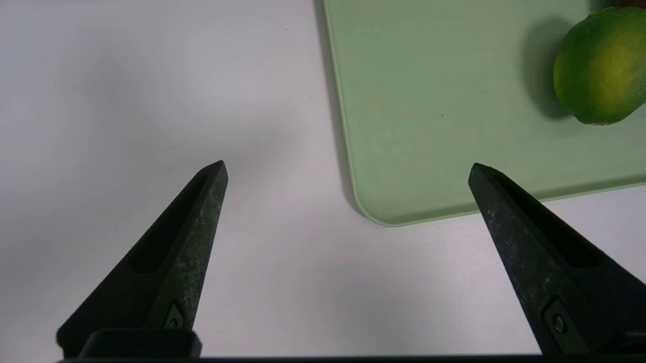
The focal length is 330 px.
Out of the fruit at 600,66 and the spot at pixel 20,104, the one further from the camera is the spot at pixel 20,104.
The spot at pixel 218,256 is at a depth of 10.9 in.
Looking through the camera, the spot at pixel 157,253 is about 3.1 in away.
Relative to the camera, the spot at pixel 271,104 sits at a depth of 10.9 in.
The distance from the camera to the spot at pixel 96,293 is 2.7 in.
